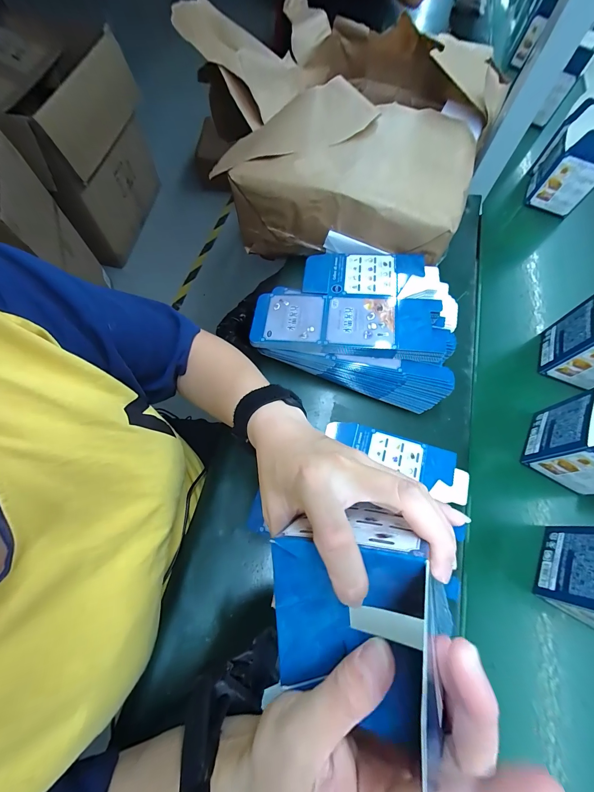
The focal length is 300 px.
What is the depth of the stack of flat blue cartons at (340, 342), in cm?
42.2
